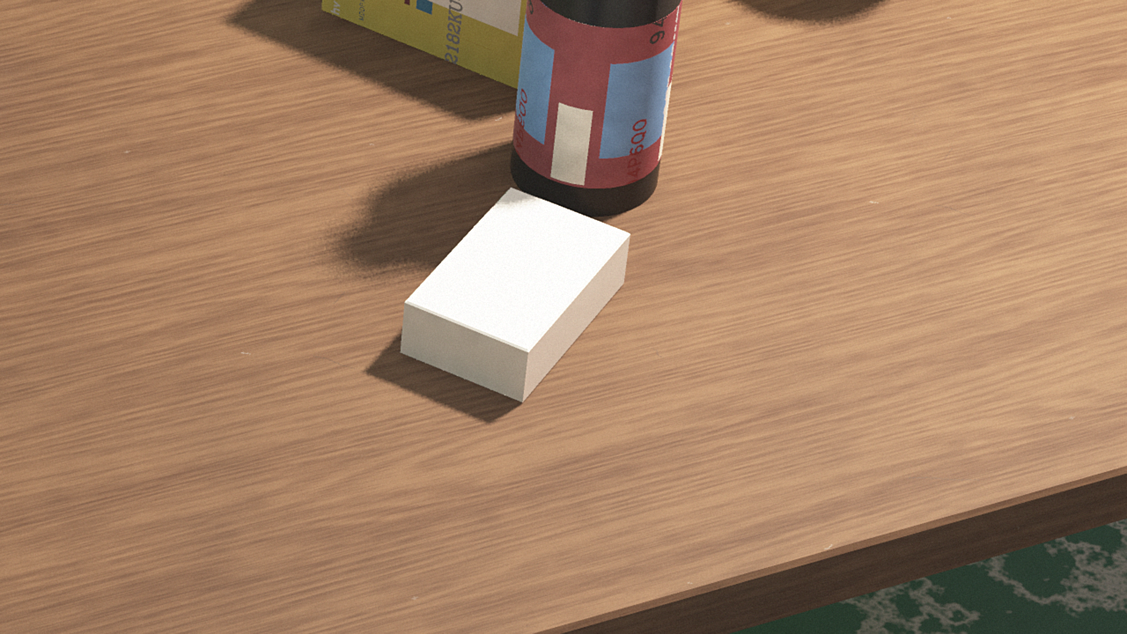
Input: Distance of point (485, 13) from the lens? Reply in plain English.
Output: 1.59 m or so.
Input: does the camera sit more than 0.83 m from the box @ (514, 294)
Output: yes
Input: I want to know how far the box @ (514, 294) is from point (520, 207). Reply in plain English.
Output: About 0.06 m apart.
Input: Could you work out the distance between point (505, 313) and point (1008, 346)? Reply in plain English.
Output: ~0.21 m
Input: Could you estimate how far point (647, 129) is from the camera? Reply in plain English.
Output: Looks like 1.52 m.
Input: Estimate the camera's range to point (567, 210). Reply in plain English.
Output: 1.50 m.
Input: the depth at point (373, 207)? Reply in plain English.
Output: Depth: 1.53 m.
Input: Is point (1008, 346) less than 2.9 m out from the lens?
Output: yes
